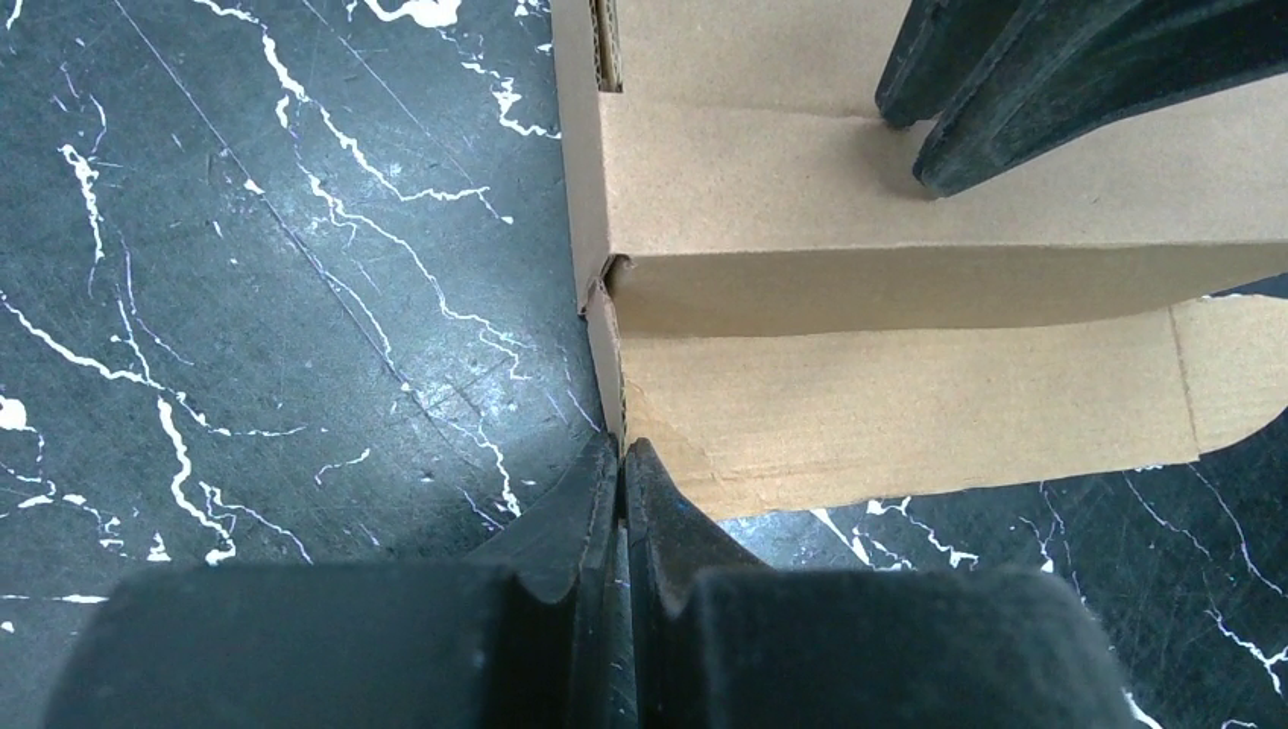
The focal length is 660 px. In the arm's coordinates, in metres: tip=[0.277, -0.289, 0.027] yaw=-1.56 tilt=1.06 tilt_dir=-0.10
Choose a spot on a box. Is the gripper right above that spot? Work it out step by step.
Box: at (869, 340)
Going straight down, the gripper lands at: (613, 451)
Gap right in the picture ~ 0.068 m
Gap up in the picture ~ 0.030 m
Picture right, in the arm's axes = (cos(yaw), sin(yaw)) = (cos(-1.56), sin(-1.56)) = (0.011, -1.000)
Picture up, in the arm's axes = (-sin(yaw), cos(yaw)) = (1.000, 0.011)
Move = gap right * picture right + gap up * picture up = 0.068 * (0.011, -1.000) + 0.030 * (1.000, 0.011) = (0.031, -0.068) m
New position = tip + move = (0.277, -0.289) + (0.031, -0.068) = (0.308, -0.357) m
Distance to move = sqrt(0.031**2 + (-0.068)**2) = 0.075 m
Lined up (within 0.02 m)? 0.075 >= 0.02, so no
